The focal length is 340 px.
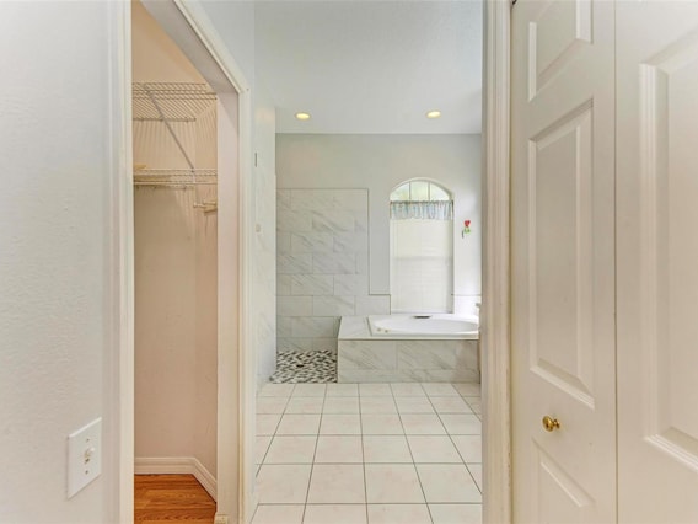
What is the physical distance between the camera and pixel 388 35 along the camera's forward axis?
254 cm

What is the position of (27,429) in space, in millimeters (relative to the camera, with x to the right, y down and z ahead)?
(-517, 270, 559)

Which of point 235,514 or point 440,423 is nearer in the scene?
point 235,514

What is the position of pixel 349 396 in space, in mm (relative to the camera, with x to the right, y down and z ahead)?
(8, 1245, 3176)

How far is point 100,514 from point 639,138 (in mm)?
1264

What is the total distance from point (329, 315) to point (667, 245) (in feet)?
13.7

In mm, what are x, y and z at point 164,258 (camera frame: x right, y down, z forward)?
(-1113, -18, 2083)

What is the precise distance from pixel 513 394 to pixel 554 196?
0.62m

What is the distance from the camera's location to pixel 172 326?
2.11 m

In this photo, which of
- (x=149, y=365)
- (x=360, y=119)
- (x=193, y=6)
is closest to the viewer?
(x=193, y=6)

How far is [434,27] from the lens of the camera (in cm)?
246

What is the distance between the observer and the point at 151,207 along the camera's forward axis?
2.07 m

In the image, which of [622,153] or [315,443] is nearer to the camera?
[622,153]

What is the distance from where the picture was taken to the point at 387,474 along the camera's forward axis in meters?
2.08

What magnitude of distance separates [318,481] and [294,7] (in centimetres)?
298

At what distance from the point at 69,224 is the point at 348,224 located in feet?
13.3

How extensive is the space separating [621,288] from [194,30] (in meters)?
1.44

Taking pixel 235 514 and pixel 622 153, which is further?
pixel 235 514

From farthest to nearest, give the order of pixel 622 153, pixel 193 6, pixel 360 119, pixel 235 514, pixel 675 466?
pixel 360 119 → pixel 235 514 → pixel 193 6 → pixel 622 153 → pixel 675 466

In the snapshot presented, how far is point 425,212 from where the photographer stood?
15.7 ft

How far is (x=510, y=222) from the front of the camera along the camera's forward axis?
1.07 meters

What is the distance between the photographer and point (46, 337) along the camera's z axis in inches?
23.3

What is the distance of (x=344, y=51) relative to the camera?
8.99 feet
